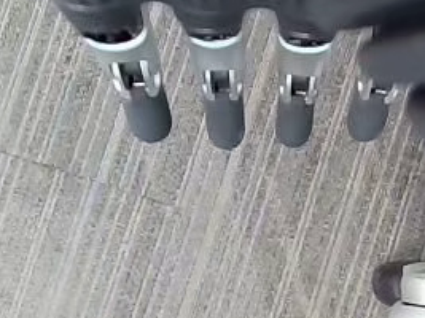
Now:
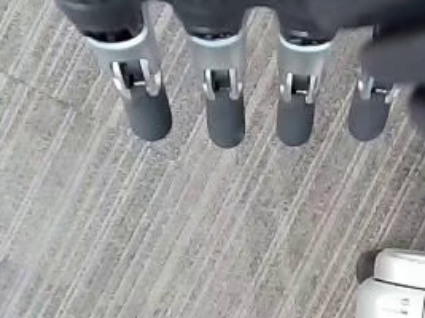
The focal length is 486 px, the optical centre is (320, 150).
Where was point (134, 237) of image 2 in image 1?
[143, 291]
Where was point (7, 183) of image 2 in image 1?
[3, 257]
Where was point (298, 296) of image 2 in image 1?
out of view
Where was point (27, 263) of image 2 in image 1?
out of view
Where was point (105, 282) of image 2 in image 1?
out of view
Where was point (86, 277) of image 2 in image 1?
out of view
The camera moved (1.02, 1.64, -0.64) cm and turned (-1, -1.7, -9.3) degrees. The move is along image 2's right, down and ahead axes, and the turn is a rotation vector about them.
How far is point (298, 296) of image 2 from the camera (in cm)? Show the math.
In image 1: out of view, so can't triangulate
Depth by eye ≈ 59.5 cm
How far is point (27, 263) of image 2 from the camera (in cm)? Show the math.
In image 1: out of view, so can't triangulate
Depth by eye ≈ 61.6 cm
